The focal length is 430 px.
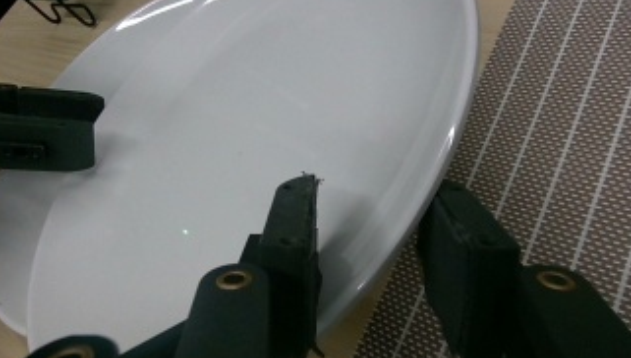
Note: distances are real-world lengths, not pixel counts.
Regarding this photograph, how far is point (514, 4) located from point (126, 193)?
19.0cm

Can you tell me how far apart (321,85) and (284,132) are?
0.079ft

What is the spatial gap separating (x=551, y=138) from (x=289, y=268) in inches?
4.52

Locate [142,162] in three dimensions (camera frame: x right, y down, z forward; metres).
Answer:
(-0.081, -0.008, 0.203)

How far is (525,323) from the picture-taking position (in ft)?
0.217

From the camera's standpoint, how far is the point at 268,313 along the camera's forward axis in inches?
2.51

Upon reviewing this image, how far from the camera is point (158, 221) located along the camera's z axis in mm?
184

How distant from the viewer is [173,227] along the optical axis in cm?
17.8

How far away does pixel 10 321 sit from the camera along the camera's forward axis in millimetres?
179

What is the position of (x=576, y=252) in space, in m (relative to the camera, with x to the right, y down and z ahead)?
(0.079, 0.022, 0.125)

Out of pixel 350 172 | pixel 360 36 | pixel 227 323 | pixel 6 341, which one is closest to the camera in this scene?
pixel 227 323

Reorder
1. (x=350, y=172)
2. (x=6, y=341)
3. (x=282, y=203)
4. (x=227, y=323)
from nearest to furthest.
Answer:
(x=227, y=323) < (x=282, y=203) < (x=350, y=172) < (x=6, y=341)

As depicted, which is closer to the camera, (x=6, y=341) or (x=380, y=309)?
(x=380, y=309)

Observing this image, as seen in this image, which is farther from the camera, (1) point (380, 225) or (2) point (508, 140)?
(2) point (508, 140)

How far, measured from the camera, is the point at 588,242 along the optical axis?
12.5cm

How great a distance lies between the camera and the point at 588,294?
0.064 metres

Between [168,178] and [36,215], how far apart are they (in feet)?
0.260

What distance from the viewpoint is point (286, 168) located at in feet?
0.538

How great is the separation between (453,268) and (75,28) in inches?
15.11

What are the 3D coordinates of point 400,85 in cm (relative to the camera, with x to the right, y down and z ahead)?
(2.7, -3.0, 13.7)

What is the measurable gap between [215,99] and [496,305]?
161 millimetres

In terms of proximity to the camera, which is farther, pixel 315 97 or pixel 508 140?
pixel 315 97

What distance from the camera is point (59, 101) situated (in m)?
0.226
